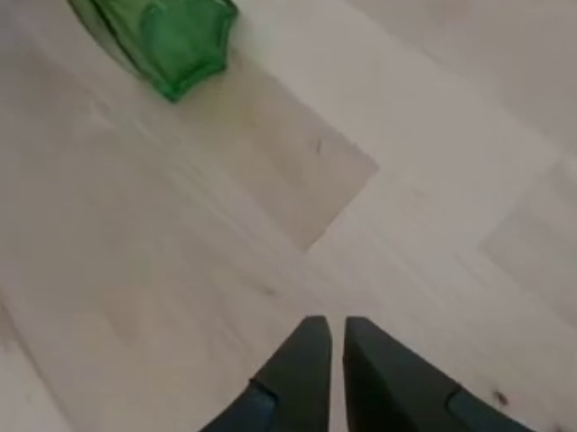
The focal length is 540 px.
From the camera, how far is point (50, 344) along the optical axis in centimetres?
27.3

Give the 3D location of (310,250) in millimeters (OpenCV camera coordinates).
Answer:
(9, 15, 227)

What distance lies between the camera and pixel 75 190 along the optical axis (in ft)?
0.959

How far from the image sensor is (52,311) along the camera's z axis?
0.278m

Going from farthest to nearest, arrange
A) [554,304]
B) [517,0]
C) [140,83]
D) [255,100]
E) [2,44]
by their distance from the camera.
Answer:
[2,44], [140,83], [255,100], [517,0], [554,304]

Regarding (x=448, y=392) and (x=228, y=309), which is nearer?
(x=448, y=392)

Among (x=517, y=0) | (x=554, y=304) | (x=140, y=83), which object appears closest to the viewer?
(x=554, y=304)

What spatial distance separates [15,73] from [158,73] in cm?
13.2

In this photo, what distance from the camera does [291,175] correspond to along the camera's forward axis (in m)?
0.240

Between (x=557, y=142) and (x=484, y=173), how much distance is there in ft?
0.091

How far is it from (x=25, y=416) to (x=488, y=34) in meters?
0.283

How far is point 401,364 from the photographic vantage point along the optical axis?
0.264 feet

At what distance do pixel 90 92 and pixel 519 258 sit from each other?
0.790 ft

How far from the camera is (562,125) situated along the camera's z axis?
0.199 metres

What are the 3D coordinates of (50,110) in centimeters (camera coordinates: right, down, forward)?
(-13.9, -6.2, 31.5)

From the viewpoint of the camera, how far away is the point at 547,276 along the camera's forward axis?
0.188m

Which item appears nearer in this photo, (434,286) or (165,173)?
(434,286)

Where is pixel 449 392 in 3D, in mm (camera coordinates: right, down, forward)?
(22, 24, 71)

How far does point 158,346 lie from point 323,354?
0.590ft

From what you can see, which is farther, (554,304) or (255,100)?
(255,100)

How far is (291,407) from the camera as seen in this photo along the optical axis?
6.5 cm

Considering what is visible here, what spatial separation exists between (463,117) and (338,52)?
6.6 centimetres

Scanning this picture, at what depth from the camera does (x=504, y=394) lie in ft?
0.606
